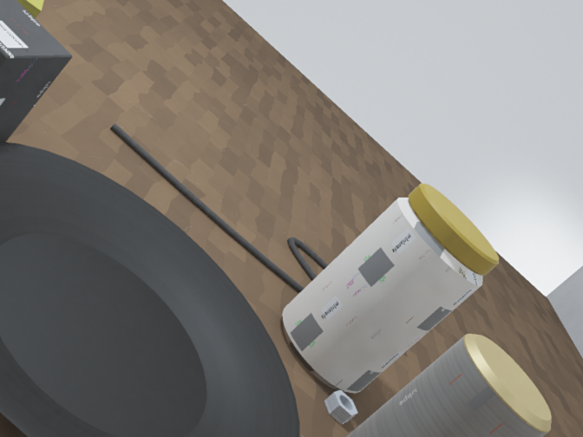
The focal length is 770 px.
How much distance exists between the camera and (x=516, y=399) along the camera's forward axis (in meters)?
0.40

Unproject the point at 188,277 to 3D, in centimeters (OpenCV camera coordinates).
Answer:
(-6.5, 3.7, 48.4)

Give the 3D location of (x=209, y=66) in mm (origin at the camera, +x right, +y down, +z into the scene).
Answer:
(-103, -192, 973)

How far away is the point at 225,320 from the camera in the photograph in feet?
1.56

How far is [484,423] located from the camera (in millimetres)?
402

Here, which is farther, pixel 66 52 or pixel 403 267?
pixel 403 267

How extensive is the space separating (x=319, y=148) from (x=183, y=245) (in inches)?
23.86

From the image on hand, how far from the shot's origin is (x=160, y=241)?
48.6cm

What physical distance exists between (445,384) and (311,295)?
15.5 cm

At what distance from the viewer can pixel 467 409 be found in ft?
1.33

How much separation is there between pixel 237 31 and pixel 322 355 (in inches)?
33.48

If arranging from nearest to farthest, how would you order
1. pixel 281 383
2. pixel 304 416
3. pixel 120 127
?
pixel 281 383 < pixel 304 416 < pixel 120 127

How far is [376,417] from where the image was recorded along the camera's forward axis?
17.47 inches

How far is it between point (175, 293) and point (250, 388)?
7.6 centimetres

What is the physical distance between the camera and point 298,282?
654 mm

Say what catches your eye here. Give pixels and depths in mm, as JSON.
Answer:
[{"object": "plate", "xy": [84, 303], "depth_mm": 402}, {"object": "jar", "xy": [387, 290], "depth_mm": 515}, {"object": "nut", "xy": [340, 407], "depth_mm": 516}]

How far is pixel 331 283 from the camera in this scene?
53.9 cm

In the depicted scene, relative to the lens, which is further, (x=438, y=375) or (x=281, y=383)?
(x=281, y=383)
